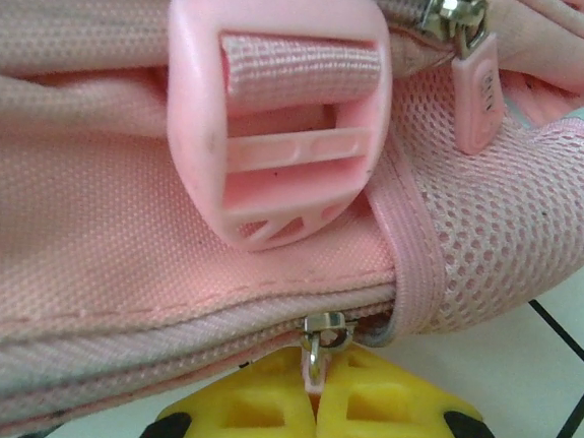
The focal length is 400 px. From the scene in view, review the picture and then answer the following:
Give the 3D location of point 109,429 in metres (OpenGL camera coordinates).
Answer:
(-0.047, -0.054, -0.103)

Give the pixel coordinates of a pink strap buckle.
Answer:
[283, 126]

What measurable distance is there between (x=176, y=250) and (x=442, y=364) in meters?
0.102

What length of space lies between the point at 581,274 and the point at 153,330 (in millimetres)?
173

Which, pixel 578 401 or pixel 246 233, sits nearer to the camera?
pixel 246 233

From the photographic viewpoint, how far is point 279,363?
0.267 ft

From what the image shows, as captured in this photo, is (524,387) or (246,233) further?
(524,387)

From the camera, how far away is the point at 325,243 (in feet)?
0.259

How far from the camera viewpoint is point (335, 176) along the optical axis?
0.073m

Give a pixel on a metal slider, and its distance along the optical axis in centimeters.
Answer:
(325, 331), 7.7 centimeters

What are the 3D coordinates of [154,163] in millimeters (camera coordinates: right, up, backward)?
(-23, 9, -68)

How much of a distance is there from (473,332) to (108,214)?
0.413 feet

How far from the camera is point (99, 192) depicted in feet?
0.209

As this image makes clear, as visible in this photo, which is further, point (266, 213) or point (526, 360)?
point (526, 360)

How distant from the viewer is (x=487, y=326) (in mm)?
141

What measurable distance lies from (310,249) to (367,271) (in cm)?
1.2

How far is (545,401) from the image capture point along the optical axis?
132 mm

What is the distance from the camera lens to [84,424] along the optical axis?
10.3cm

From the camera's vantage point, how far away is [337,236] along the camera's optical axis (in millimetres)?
80
